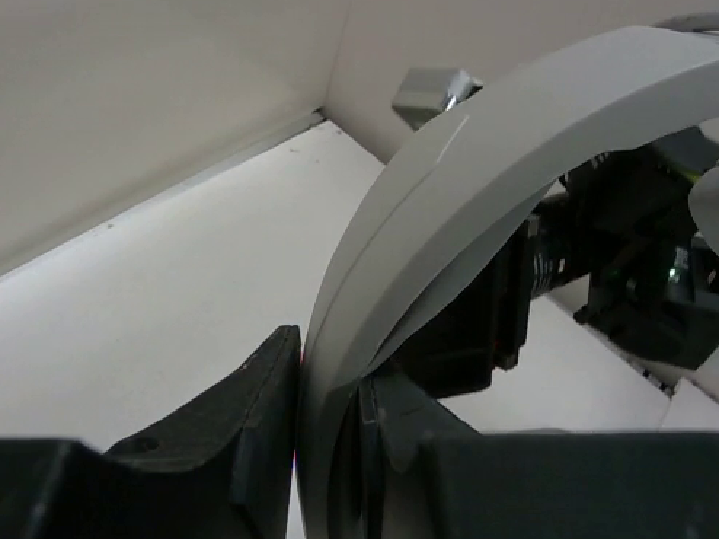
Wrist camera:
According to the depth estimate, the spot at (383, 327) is 10.0 centimetres from the camera.
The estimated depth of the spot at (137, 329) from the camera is 65.9 centimetres.
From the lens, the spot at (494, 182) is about 9.0 centimetres away.
